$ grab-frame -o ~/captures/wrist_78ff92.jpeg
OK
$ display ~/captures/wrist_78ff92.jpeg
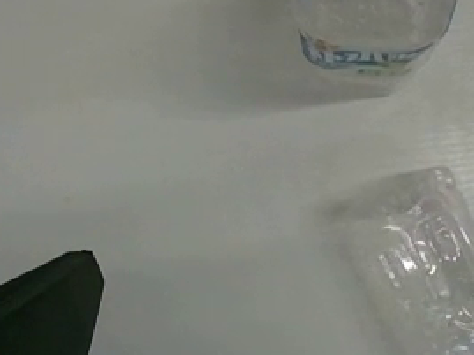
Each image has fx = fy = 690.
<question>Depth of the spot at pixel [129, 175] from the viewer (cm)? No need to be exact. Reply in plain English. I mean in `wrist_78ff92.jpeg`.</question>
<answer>About 41 cm.</answer>
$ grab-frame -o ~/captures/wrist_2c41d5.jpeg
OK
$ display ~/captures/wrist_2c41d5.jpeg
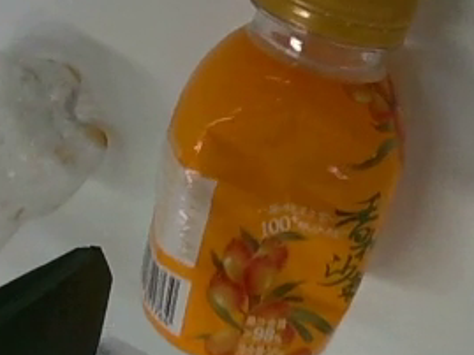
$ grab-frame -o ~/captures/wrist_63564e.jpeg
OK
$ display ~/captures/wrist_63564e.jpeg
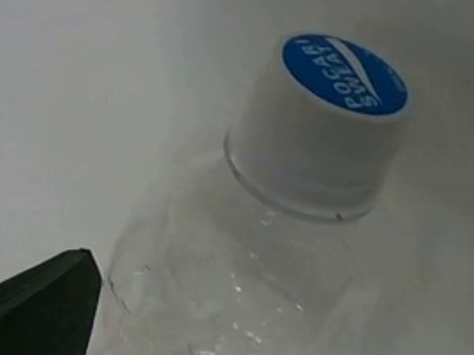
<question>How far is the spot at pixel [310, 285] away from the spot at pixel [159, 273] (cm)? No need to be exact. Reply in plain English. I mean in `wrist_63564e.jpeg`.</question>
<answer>5 cm</answer>
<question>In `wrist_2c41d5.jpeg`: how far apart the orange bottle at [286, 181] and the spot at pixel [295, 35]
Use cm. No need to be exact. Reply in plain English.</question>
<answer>Estimated: 3 cm.</answer>
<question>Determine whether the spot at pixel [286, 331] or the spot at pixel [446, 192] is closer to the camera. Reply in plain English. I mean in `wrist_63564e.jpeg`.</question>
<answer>The nearer one is the spot at pixel [446, 192].</answer>
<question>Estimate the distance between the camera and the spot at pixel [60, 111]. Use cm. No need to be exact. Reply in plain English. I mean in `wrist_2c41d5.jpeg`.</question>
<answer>That's 26 cm.</answer>
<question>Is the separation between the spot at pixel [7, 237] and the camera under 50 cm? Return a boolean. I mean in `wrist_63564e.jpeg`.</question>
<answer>True</answer>
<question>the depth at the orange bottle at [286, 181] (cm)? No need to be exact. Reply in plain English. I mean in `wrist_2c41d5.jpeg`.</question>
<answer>17 cm or so.</answer>
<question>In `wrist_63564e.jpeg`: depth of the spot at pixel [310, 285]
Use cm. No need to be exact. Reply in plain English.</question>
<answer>Close to 20 cm.</answer>
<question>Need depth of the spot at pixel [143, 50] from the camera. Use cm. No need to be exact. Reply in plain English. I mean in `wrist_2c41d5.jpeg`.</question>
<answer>24 cm from the camera.</answer>
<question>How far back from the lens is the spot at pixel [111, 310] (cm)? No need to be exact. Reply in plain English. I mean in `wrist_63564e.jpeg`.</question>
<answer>I'd estimate 22 cm.</answer>
